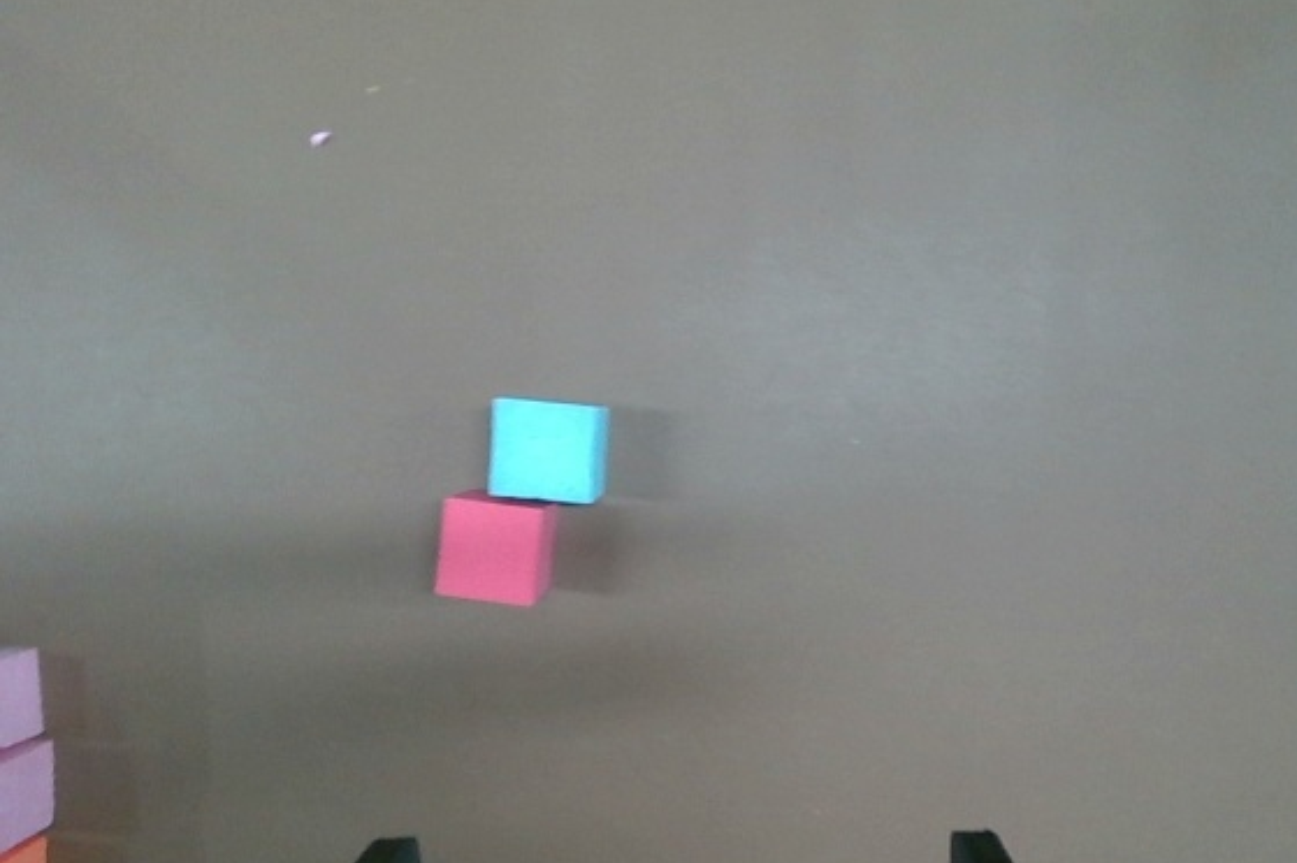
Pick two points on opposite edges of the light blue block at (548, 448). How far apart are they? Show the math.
True size ≈ 5.8 cm
Edge pixels: (546, 499), (551, 402)
Apparent size = √((551 - 546)² + (499 - 402)²) = 97 px
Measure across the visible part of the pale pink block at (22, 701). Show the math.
True size ≈ 6.1 cm
Edge pixels: (22, 648), (22, 741)
Apparent size = 741 - 648 = 93 px
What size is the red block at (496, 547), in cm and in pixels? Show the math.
True size ≈ 6.4 cm
Edge pixels: (441, 540), (550, 554)
Apparent size = √((550 - 441)² + (554 - 540)²) = 110 px
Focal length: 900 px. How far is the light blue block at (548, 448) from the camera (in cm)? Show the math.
Distance from the camera = focal length · true size / apparent size = 900 · 5.8 / 97 = 53.8 cm
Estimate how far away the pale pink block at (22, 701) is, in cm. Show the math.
Distance from the camera = focal length · true size / apparent size = 900 · 6.1 / 93 = 59.0 cm
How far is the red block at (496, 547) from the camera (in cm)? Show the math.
Distance from the camera = focal length · true size / apparent size = 900 · 6.4 / 110 = 52.4 cm
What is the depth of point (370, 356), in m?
0.58
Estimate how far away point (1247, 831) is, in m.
0.63
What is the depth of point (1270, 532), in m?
0.60
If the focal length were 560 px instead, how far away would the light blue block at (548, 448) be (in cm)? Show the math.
Distance from the camera = focal length · true size / apparent size = 560 · 5.8 / 97 = 33.5 cm
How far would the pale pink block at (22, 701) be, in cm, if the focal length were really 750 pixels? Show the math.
Distance from the camera = focal length · true size / apparent size = 750 · 6.1 / 93 = 49.2 cm
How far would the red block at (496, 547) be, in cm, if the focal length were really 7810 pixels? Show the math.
Distance from the camera = focal length · true size / apparent size = 7810 · 6.4 / 110 = 454.4 cm
